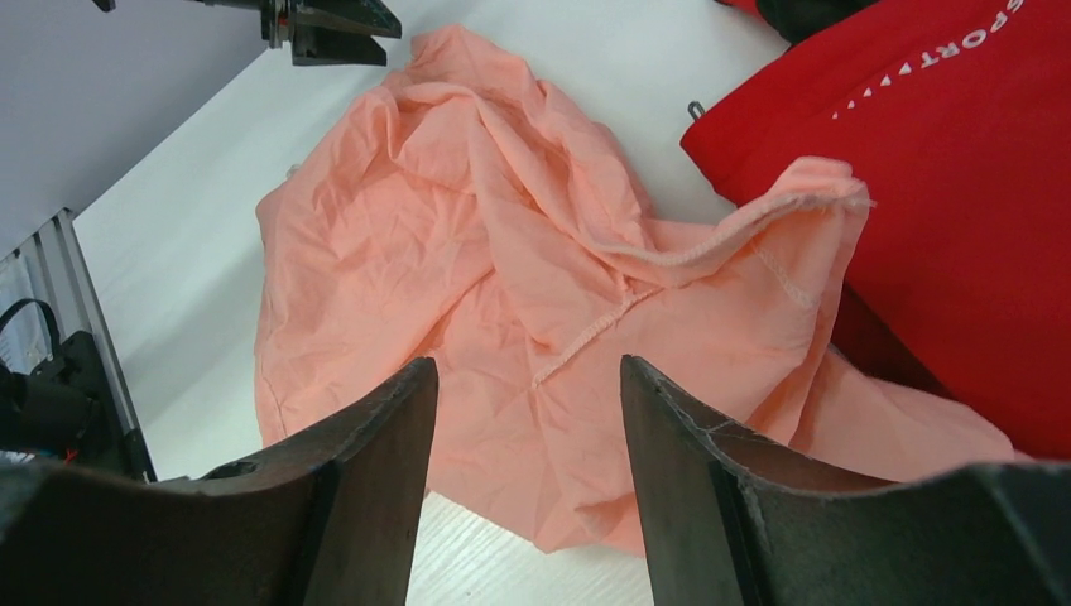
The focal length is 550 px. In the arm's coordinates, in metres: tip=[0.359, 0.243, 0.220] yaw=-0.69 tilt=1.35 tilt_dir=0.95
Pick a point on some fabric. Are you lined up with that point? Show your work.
Fabric: pixel (920, 94)
Spot straight below the gripper: (608, 449)
Gap right in the picture ≈ 0.159 m
Gap up in the picture ≈ 0.144 m
Picture right, in the arm's axes = (cos(yaw), sin(yaw)) = (cos(-0.69), sin(-0.69)) = (0.771, -0.637)
Picture up, in the arm's axes = (-sin(yaw), cos(yaw)) = (0.637, 0.771)
Move = gap right × picture right + gap up × picture up = 0.159 × (0.771, -0.637) + 0.144 × (0.637, 0.771) = (0.214, 0.010) m
New position = tip + move = (0.359, 0.243) + (0.214, 0.010) = (0.573, 0.253) m
Length of the move = √(0.214² + 0.010²) = 0.214 m
Lined up (within 0.02 m)? 0.214 ≥ 0.02, so no
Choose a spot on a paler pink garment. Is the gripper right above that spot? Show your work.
Paler pink garment: pixel (466, 246)
Spot straight below the gripper: (608, 449)
Gap right in the picture ≈ -0.094 m
Gap up in the picture ≈ 0.147 m
Picture right, in the arm's axes = (cos(yaw), sin(yaw)) = (cos(-0.69), sin(-0.69)) = (0.771, -0.637)
Picture up, in the arm's axes = (-sin(yaw), cos(yaw)) = (0.637, 0.771)
Move = gap right × picture right + gap up × picture up = -0.094 × (0.771, -0.637) + 0.147 × (0.637, 0.771) = (0.021, 0.173) m
New position = tip + move = (0.359, 0.243) + (0.021, 0.173) = (0.380, 0.416) m
Length of the move = √(0.021² + 0.173²) = 0.174 m
Lined up (within 0.02 m)? 0.174 ≥ 0.02, so no
